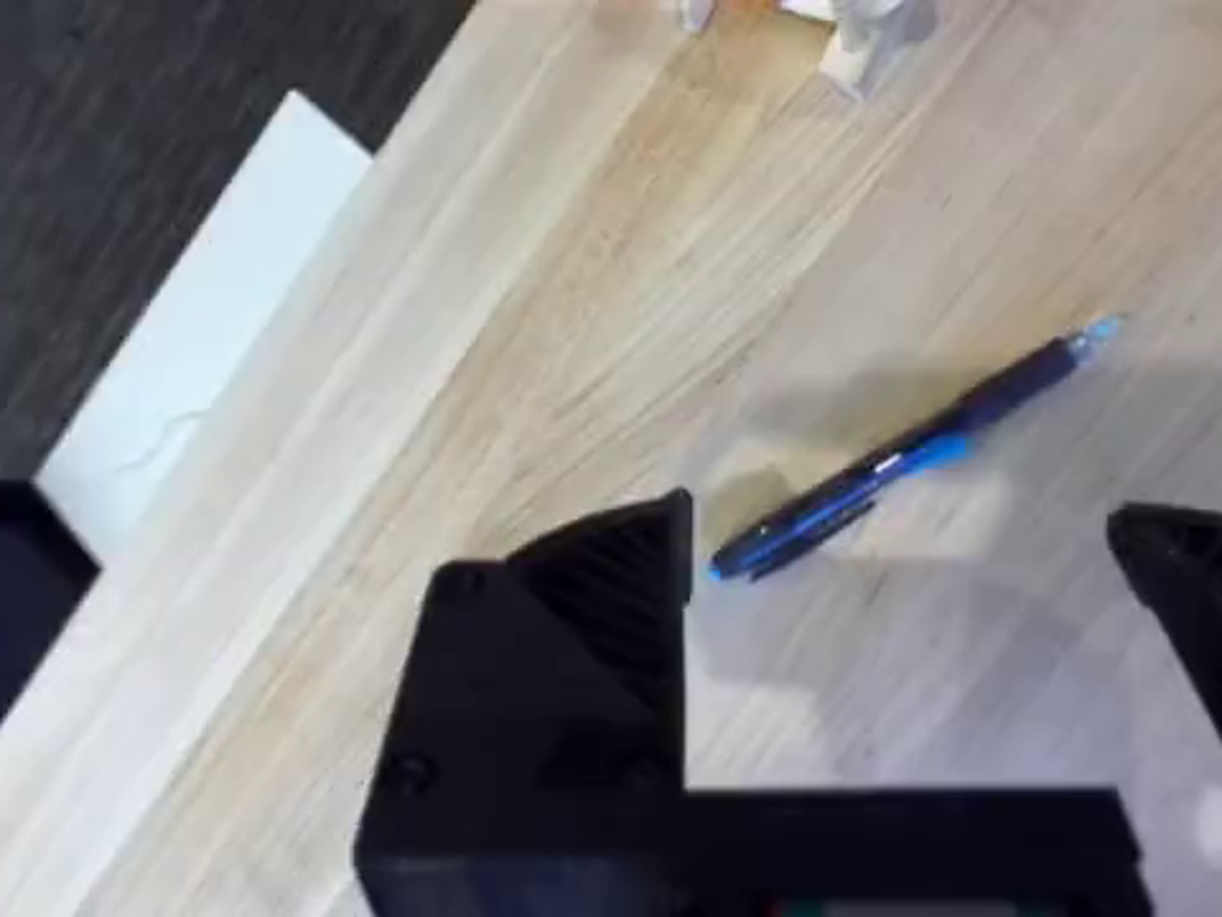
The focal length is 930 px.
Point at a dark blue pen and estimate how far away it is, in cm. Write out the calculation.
Location: (793, 531)
Edges: (718, 577), (1118, 328)
Size in the image = √((1118 - 718)² + (577 - 328)²) = 471 px
Actual size ≈ 14.4 cm
Depth = focal length · actual size / size in the image = 930 · 14.4 / 471 = 28.4 cm
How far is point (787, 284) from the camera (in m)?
0.312
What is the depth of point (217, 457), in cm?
38.3
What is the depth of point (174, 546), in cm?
38.6
